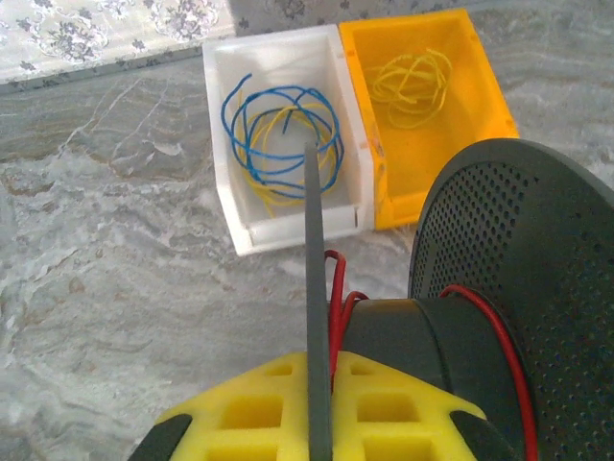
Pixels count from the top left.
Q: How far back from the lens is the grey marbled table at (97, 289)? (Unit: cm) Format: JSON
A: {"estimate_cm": 34.0}
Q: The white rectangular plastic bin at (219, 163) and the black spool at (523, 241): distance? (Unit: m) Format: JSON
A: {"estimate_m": 0.234}
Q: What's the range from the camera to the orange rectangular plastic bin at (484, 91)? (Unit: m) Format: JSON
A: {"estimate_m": 0.323}
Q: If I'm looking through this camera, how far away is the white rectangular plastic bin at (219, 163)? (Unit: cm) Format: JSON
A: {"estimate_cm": 29.2}
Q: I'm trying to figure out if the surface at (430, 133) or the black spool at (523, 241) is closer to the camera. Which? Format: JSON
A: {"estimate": "black spool at (523, 241)"}
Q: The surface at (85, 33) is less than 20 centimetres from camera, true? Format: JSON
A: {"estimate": false}
